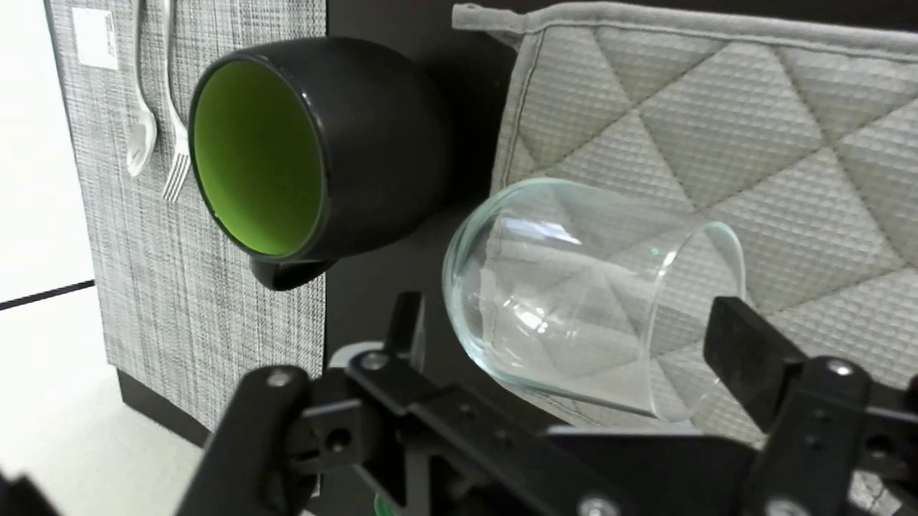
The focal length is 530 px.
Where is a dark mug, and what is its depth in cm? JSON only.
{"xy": [387, 144], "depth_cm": 22.3}
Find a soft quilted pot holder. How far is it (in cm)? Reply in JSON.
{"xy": [774, 144], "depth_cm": 20.8}
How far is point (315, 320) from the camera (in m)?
0.395
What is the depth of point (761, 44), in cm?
20.1
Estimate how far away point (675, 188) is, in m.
0.232
